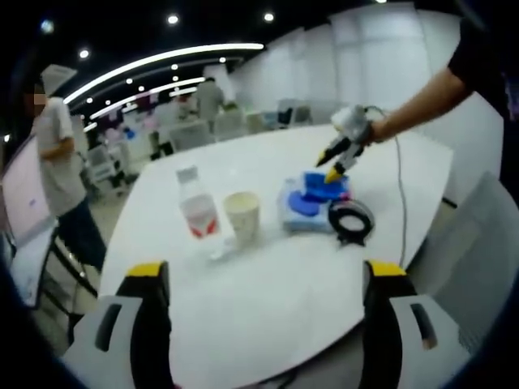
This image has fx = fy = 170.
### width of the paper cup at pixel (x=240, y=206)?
About 5.5 cm.

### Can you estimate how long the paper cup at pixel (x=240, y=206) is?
9.6 cm.

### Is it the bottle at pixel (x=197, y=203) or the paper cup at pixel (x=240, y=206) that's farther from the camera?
My answer is the paper cup.

